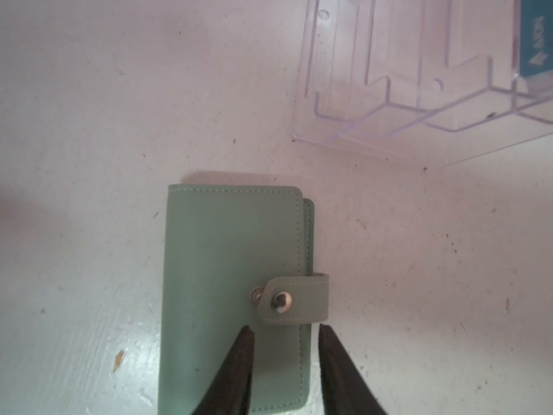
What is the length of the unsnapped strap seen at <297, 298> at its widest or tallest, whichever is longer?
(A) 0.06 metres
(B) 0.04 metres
B
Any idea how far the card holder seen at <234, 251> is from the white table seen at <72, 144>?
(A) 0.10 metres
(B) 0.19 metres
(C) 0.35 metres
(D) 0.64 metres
A
